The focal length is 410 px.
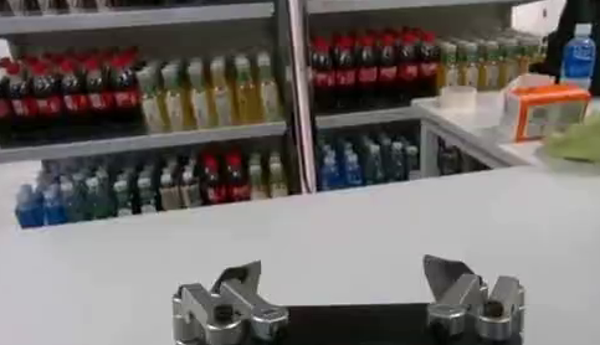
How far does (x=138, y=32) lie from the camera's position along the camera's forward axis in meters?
1.523

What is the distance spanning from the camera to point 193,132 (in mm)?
1312

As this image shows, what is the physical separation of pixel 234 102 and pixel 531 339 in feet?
3.769

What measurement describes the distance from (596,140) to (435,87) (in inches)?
31.19

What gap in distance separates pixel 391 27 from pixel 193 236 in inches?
51.13

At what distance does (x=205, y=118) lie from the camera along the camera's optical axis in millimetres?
1329

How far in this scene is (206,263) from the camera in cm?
47.5

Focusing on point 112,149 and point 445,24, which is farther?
point 445,24

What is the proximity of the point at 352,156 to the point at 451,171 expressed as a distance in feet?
1.255

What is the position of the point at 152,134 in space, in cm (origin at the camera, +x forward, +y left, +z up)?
(131.9, 45.5, 11.6)

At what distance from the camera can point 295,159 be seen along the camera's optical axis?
50.87 inches

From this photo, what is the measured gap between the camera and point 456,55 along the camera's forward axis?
53.26 inches

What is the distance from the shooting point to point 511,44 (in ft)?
4.483

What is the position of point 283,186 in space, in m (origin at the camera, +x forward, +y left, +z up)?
(1.422, 0.052, -0.050)

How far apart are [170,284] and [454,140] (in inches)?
31.88

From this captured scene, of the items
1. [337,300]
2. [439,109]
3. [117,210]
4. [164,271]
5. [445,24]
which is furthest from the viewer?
[445,24]

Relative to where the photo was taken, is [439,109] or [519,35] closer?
[439,109]

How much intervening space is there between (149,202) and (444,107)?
97.4 centimetres

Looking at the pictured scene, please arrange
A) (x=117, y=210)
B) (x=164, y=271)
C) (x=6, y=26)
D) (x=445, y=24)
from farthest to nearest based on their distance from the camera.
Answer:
(x=445, y=24) → (x=117, y=210) → (x=6, y=26) → (x=164, y=271)

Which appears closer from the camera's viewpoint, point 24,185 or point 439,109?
point 439,109

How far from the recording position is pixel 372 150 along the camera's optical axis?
1405mm

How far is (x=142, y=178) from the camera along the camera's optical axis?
4.635ft

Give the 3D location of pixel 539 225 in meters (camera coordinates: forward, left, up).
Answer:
(0.481, -0.296, -0.065)
